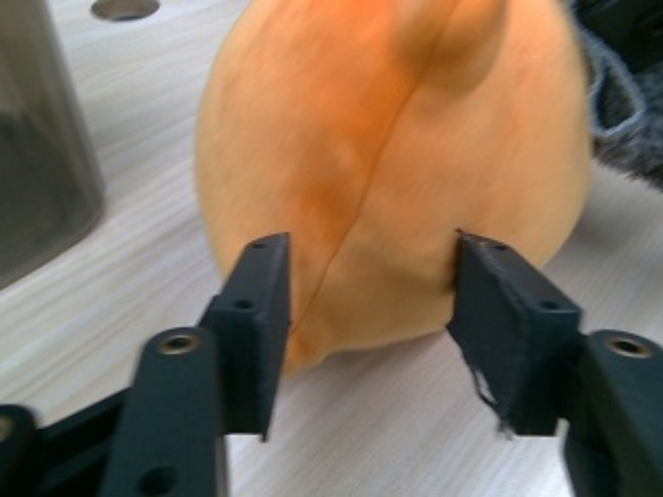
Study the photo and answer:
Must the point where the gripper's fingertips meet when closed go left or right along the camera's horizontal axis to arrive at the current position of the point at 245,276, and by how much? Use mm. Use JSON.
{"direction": "left", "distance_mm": 26}

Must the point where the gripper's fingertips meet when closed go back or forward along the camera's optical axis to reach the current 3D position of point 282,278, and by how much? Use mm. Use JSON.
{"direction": "back", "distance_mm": 25}

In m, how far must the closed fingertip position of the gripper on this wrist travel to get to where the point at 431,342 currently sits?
0.077

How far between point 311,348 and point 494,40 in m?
0.084

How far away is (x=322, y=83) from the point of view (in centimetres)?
10.9

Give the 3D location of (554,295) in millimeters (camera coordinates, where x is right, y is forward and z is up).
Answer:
(38, 76, -8)

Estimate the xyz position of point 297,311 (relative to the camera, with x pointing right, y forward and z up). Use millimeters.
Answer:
(-8, 105, -15)

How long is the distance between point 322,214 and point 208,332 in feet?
0.153

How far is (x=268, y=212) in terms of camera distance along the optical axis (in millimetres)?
101

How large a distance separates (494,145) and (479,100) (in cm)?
1.2

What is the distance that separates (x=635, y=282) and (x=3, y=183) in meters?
0.261

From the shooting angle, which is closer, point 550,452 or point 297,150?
point 297,150

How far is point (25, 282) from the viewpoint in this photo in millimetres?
184

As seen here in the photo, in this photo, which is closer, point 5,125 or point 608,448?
point 608,448

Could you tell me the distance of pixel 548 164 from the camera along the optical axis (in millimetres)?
121

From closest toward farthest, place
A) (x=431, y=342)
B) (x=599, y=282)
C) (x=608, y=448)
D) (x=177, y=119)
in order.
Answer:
(x=608, y=448) < (x=431, y=342) < (x=599, y=282) < (x=177, y=119)

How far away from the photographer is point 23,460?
0.052 meters

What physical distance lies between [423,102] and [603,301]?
5.69 inches

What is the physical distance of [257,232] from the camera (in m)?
0.105

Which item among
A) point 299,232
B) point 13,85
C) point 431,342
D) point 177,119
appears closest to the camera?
point 299,232

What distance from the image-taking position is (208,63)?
0.969 feet

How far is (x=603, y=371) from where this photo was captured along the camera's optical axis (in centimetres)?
6.2

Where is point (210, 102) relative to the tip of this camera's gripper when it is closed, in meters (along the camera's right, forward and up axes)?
(-0.042, 0.003, 0.045)

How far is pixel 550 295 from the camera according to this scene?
0.248ft

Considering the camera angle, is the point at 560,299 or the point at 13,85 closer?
the point at 560,299

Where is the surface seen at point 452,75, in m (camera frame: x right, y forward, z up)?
(0.028, 0.102, 0.040)

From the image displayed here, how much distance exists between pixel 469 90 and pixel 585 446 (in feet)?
0.255
